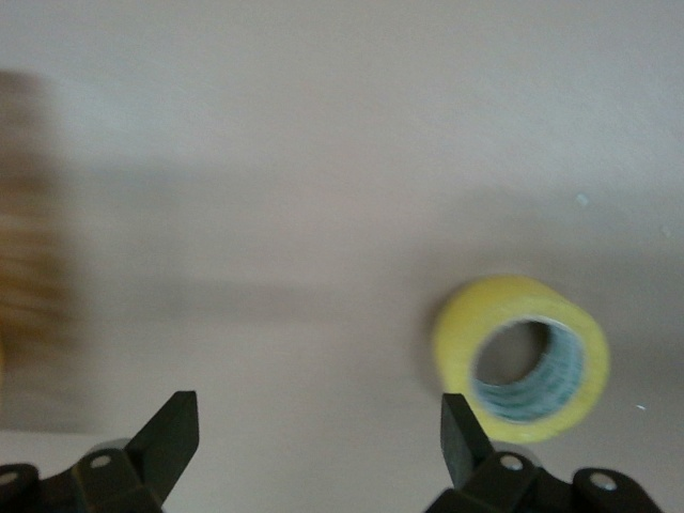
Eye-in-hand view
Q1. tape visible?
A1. yes

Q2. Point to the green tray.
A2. no green tray in this image

